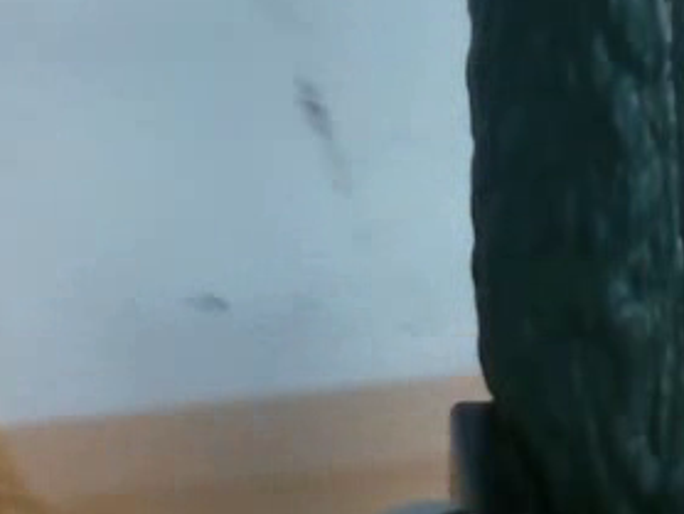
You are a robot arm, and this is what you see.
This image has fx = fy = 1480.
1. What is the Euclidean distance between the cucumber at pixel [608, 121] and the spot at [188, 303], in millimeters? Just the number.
261
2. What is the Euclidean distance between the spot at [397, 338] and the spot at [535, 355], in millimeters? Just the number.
235
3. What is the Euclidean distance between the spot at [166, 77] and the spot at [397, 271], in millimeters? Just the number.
92
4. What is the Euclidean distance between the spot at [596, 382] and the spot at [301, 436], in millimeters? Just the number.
218
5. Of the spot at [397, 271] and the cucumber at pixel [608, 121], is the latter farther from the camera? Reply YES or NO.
NO
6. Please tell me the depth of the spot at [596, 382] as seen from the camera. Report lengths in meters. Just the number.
0.152
